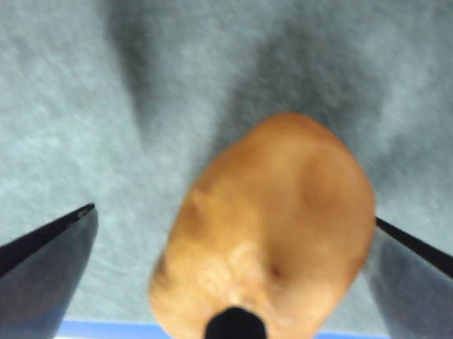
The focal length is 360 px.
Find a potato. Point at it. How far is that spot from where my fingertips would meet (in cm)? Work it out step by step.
Where the fingertips would meet: at (230, 214), depth ≈ 13.4 cm
Potato: at (269, 230), depth ≈ 9.3 cm
Ahead = object depth − fingertip depth = 9.3 − 13.4 = -4.1 cm
Right of the fingertips ≈ 1.0 cm
Down from the fingertips ≈ -0.4 cm
Distance = √(ahead² + right² + down²) = √((-4.1)² + 1.0² + (-0.4)²) = 4.2 cm
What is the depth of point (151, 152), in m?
0.158
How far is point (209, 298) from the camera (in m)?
0.097
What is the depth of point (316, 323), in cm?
9.7
